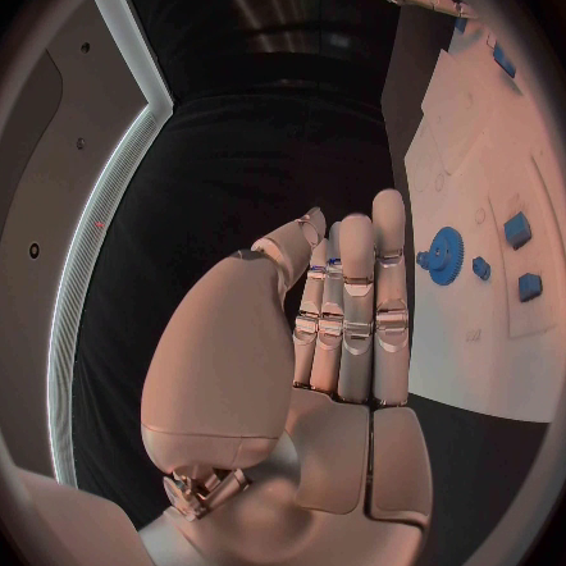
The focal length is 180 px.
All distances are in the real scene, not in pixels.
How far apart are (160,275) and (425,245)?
1.053 meters

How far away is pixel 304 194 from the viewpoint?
2.389ft

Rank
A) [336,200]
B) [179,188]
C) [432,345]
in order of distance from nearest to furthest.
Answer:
[432,345] < [336,200] < [179,188]

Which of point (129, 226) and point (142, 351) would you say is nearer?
point (142, 351)

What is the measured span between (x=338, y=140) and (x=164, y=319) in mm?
1147

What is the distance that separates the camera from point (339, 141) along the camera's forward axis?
0.778 m

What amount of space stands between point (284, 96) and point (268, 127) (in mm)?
326

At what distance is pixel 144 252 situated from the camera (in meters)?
0.886

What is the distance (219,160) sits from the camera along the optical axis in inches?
36.13

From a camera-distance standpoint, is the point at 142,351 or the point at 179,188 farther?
the point at 179,188

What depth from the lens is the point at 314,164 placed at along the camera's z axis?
0.761m

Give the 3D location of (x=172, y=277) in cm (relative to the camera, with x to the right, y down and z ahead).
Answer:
(-55.8, -2.5, 78.1)

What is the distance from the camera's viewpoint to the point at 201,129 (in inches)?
43.25

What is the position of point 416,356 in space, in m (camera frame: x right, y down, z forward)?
(0.197, 0.085, 0.206)

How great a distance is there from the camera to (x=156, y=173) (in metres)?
1.111

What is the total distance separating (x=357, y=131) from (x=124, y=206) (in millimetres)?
1879

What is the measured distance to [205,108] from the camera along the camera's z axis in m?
1.210

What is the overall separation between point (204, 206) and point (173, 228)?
218mm

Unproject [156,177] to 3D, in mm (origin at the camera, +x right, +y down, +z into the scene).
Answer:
(-1003, -687, 1092)

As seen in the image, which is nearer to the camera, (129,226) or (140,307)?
(140,307)

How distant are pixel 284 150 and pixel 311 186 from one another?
0.259 meters

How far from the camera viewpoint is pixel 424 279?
213 mm

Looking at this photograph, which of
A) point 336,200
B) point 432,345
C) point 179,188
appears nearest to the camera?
point 432,345
